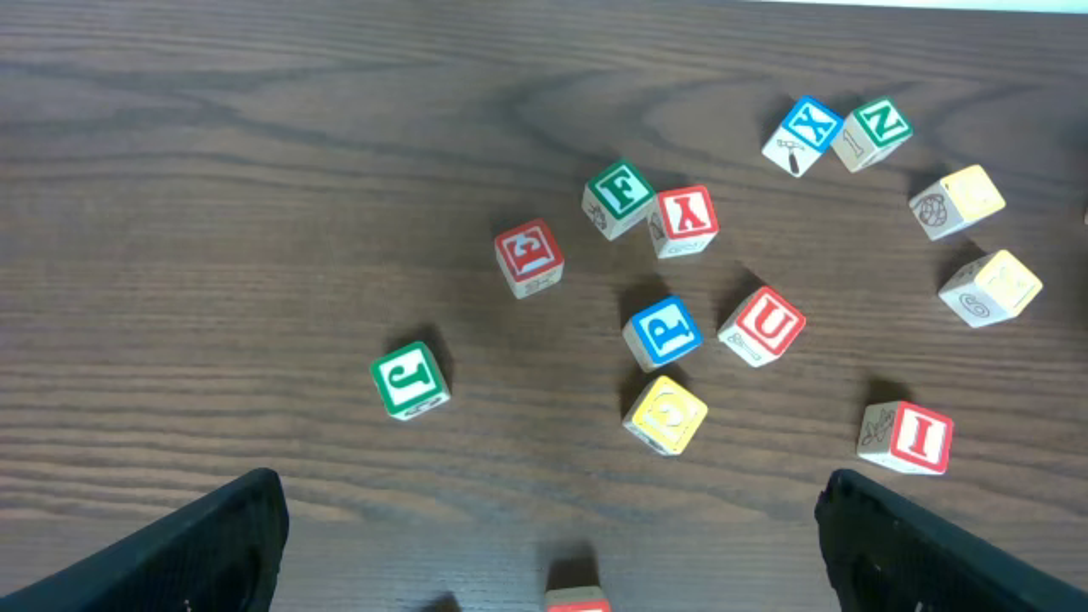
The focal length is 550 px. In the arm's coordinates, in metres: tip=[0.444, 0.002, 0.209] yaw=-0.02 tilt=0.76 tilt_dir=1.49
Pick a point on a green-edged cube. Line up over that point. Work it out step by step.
Green-edged cube: at (410, 381)
Going straight down, the gripper lands at: (522, 486)
Error right in the picture: about -0.059 m
Error up in the picture: about 0.052 m
Picture right, in the arm's axes = (cos(yaw), sin(yaw)) = (cos(-0.02), sin(-0.02)) = (1.000, -0.020)
Picture up, in the arm's axes = (-sin(yaw), cos(yaw)) = (0.020, 1.000)
Move = error right * picture right + error up * picture up = -0.059 * (1.000, -0.020) + 0.052 * (0.020, 1.000) = (-0.058, 0.053) m
Goal = tip + move = (0.444, 0.002) + (-0.058, 0.053) = (0.386, 0.055) m
Length of the move = sqrt((-0.058)^2 + 0.053^2) = 0.079 m
Lined up before the move (within 0.02 m)? 0.079 >= 0.02, so no
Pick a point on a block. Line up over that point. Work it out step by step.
Block: at (905, 441)
Going straight down, the gripper lands at: (522, 486)
Error right in the picture: about 0.197 m
Error up in the picture: about 0.023 m
Picture right, in the arm's axes = (cos(yaw), sin(yaw)) = (cos(-0.02), sin(-0.02)) = (1.000, -0.020)
Picture up, in the arm's axes = (-sin(yaw), cos(yaw)) = (0.020, 1.000)
Move = error right * picture right + error up * picture up = 0.197 * (1.000, -0.020) + 0.023 * (0.020, 1.000) = (0.197, 0.019) m
Goal = tip + move = (0.444, 0.002) + (0.197, 0.019) = (0.641, 0.021) m
Length of the move = sqrt(0.197^2 + 0.019^2) = 0.198 m
Lined up before the move (within 0.02 m)? 0.198 >= 0.02, so no
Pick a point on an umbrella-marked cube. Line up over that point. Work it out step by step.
Umbrella-marked cube: at (617, 198)
Going straight down, the gripper lands at: (522, 486)
Error right in the picture: about 0.050 m
Error up in the picture: about 0.157 m
Picture right, in the arm's axes = (cos(yaw), sin(yaw)) = (cos(-0.02), sin(-0.02)) = (1.000, -0.020)
Picture up, in the arm's axes = (-sin(yaw), cos(yaw)) = (0.020, 1.000)
Move = error right * picture right + error up * picture up = 0.050 * (1.000, -0.020) + 0.157 * (0.020, 1.000) = (0.053, 0.156) m
Goal = tip + move = (0.444, 0.002) + (0.053, 0.156) = (0.497, 0.158) m
Length of the move = sqrt(0.053^2 + 0.156^2) = 0.165 m
Lined up before the move (within 0.02 m)? 0.165 >= 0.02, so no
